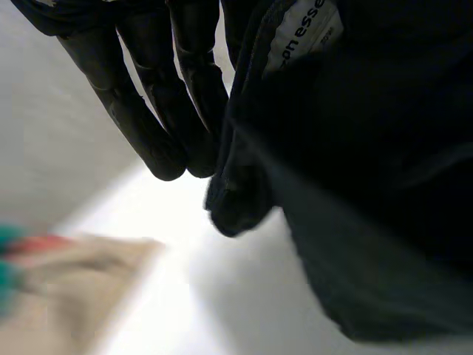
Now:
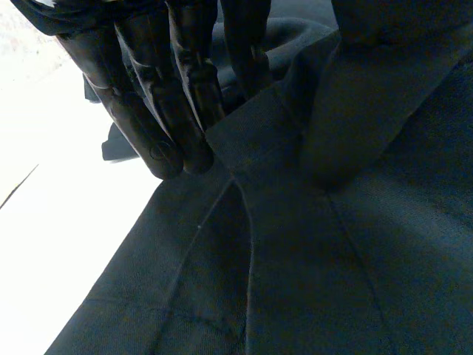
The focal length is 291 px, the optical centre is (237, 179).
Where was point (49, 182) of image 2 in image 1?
[166, 277]
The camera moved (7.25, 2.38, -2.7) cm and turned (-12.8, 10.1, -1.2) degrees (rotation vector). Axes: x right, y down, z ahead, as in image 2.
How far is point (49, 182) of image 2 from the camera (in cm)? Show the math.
In image 1: (166, 277)
Lens distortion: small
Without the rotation = (166, 277) rotated by (12.8, -10.1, 1.2) degrees = (112, 210)
Disparity in x = 112 − 49 = 63 px
Pixels from centre = 112 − 237 = -125 px
Depth = (focal length × move right − pixels from centre × move ahead) / disparity = (291 × 7.25 − (-125) × (-2.7)) / 63 = (2109.75 − 337.5) / 63 = 1772.25 / 63 = 28.1 cm
